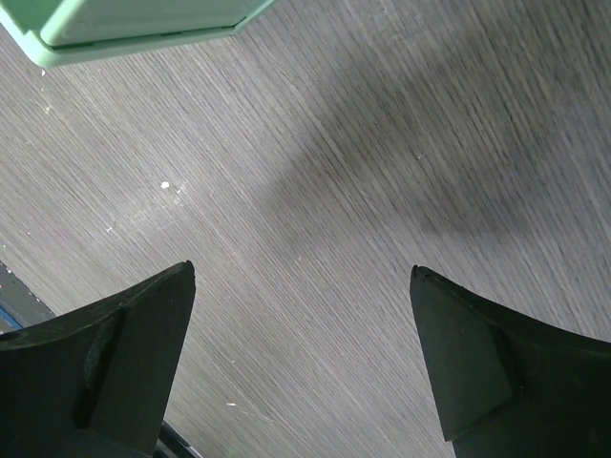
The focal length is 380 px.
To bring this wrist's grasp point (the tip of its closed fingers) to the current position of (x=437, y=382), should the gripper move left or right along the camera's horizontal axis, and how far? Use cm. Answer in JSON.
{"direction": "right", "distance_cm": 4.4}

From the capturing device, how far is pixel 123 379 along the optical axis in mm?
93

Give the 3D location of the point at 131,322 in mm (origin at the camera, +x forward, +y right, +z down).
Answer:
(96, -46, 24)

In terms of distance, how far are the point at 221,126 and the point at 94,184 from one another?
97mm

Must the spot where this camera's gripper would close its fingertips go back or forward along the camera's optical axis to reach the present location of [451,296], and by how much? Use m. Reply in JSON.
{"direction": "back", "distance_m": 0.043}

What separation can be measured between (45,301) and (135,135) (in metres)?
0.197

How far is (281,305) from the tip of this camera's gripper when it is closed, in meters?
0.076

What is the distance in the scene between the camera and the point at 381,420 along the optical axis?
0.808 feet

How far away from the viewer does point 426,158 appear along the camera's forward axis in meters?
0.152

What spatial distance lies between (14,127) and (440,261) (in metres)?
0.243

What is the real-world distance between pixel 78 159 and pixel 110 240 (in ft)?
0.178

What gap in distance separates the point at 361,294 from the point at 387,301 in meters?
0.014

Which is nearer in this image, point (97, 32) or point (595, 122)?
point (97, 32)

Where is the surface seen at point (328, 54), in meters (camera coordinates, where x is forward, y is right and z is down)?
(0.143, 0.008, -0.067)

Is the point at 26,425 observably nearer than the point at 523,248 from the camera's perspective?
Yes

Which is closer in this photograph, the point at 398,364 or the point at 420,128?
the point at 420,128

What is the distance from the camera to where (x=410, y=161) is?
154 millimetres

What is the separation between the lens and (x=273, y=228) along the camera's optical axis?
0.193 m

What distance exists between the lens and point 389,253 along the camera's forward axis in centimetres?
18.0

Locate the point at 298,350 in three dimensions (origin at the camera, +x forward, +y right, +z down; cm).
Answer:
(23.5, -0.5, 7.7)

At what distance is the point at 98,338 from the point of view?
8.2 cm

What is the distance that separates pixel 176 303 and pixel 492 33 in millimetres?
141

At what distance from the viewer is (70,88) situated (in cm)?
18.6

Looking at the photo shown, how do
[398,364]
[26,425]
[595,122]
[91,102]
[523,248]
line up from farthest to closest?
[398,364] → [91,102] → [523,248] → [595,122] → [26,425]

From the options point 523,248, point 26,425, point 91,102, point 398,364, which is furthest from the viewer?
point 398,364

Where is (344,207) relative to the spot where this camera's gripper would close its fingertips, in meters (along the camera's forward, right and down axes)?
(0.025, 0.020, -0.028)

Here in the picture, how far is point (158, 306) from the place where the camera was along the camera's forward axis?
0.113m
